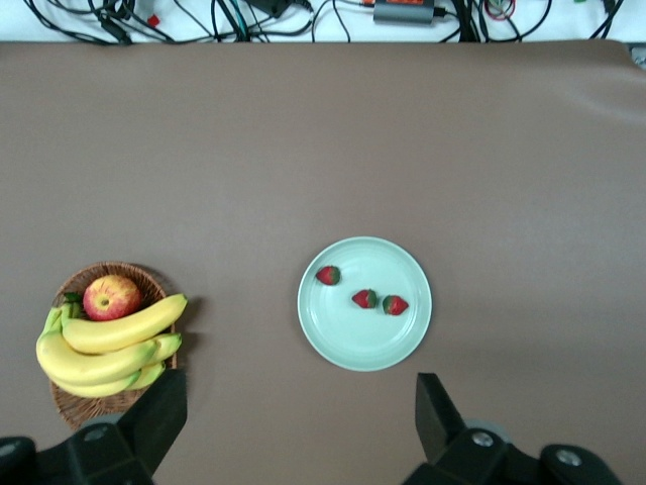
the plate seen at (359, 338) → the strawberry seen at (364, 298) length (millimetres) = 68
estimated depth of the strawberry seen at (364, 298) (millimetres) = 580
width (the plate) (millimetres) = 199
